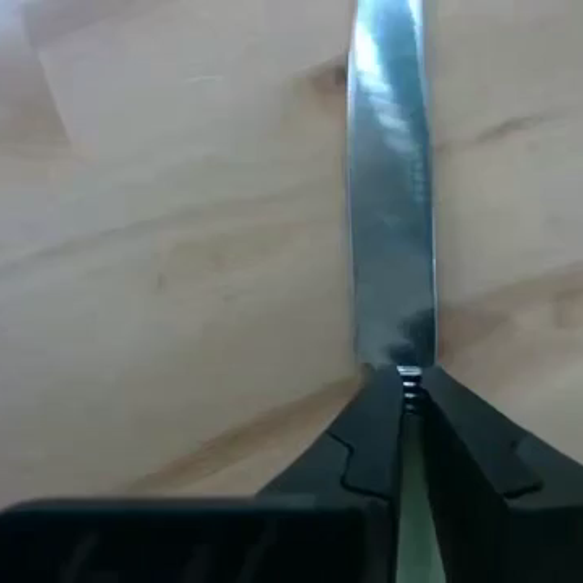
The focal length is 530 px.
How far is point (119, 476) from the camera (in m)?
0.116
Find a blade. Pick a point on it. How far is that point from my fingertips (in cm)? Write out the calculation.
Where the fingertips would meet: pixel (411, 388), depth ~ 11.0 cm
Blade: pixel (387, 127), depth ~ 12.3 cm
Forward = object depth - fingertip depth = 12.3 - 11.0 = 1.3 cm
Right of the fingertips ~ -0.4 cm
Down from the fingertips ~ -5.9 cm
Straight-line distance = sqrt(forward**2 + right**2 + down**2) = sqrt(1.3**2 + (-0.4)**2 + (-5.9)**2) = 6.1 cm
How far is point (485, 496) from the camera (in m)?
0.063
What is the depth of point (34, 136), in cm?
12.5
